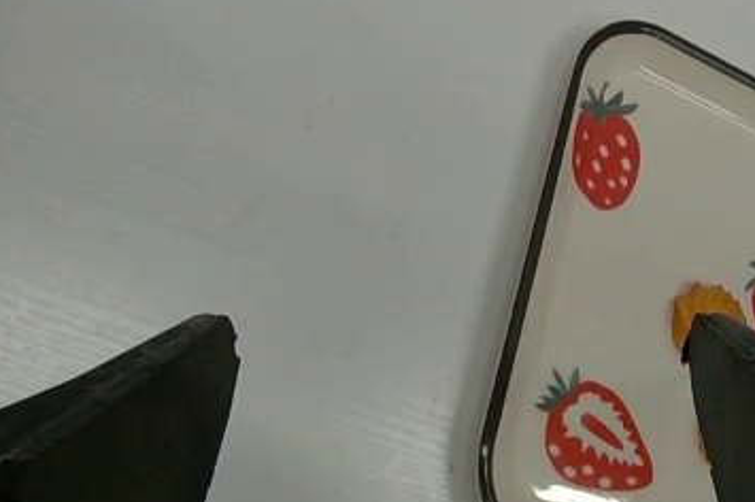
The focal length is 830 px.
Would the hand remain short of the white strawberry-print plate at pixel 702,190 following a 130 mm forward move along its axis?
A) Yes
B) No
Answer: A
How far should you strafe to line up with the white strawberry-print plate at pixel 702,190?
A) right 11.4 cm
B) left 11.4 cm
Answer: A
